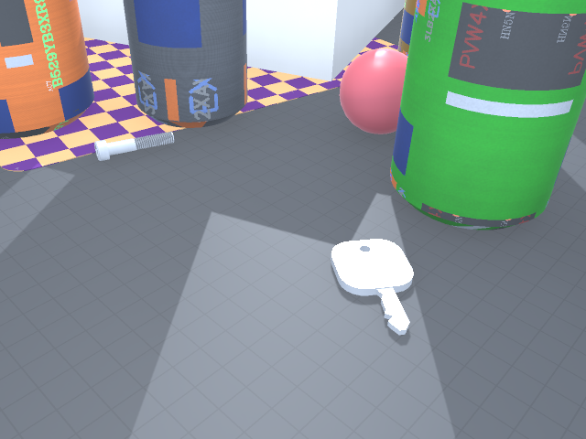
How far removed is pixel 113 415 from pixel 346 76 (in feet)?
0.635

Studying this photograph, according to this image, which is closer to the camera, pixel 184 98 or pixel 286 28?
pixel 184 98

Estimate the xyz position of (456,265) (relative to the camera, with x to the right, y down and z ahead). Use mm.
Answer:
(61, 17, 206)

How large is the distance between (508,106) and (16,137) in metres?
0.226

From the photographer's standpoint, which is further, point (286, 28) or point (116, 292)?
point (286, 28)

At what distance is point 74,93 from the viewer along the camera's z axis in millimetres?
280

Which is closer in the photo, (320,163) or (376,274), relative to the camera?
(376,274)

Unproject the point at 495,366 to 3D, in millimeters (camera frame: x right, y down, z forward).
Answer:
(61, 44, 167)

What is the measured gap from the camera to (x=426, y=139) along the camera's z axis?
21.0cm

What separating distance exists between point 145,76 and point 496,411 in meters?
0.217

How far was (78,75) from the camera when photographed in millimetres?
280

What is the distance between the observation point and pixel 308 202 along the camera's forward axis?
23.7 cm

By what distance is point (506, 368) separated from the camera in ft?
0.546

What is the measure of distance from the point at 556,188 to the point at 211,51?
0.567 feet

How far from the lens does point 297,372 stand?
162mm

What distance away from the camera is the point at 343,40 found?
356 millimetres

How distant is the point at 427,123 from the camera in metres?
0.207
